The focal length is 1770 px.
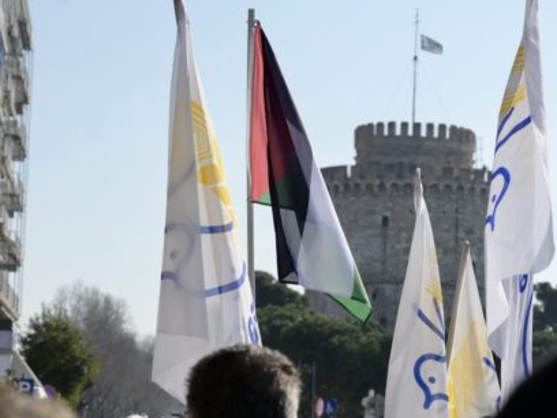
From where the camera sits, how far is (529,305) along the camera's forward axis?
955 centimetres

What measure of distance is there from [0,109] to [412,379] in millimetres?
46784

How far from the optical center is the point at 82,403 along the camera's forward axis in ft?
256

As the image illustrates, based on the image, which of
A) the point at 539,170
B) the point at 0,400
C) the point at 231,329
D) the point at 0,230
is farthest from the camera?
the point at 0,230

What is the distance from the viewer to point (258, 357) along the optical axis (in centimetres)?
410

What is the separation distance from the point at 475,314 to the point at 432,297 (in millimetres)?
572

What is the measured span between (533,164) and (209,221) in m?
2.39

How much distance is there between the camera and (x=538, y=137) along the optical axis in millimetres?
10047

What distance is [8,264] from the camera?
2701 inches

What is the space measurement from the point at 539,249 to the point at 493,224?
33 cm

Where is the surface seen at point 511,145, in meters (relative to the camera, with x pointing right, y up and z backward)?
(1.33, 0.36, -10.09)

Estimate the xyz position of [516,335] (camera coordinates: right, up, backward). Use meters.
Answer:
(1.29, -0.69, -9.58)

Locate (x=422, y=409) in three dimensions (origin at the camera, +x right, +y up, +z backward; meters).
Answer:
(0.91, -1.27, -11.20)

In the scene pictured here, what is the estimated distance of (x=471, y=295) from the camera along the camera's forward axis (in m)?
11.4

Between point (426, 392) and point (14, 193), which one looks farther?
point (14, 193)

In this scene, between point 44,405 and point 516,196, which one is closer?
point 44,405

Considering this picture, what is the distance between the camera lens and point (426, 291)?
11961 mm

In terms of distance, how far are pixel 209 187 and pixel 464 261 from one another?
3.47m

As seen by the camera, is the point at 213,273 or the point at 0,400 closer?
the point at 0,400

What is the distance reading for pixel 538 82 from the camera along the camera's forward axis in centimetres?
1027

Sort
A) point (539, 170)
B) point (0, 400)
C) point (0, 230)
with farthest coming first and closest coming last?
point (0, 230)
point (539, 170)
point (0, 400)

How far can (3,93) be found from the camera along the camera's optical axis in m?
57.5

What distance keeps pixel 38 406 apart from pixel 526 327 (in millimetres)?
7876
